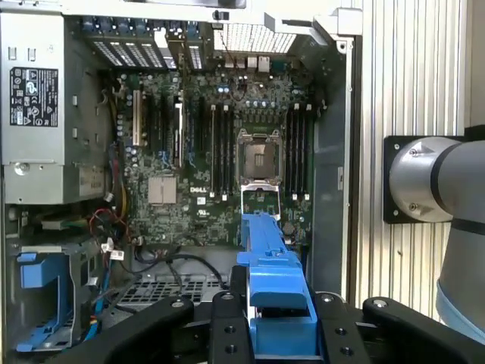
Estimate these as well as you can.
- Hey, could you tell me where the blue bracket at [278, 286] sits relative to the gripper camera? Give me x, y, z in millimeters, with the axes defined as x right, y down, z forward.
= (13, 36, 107)
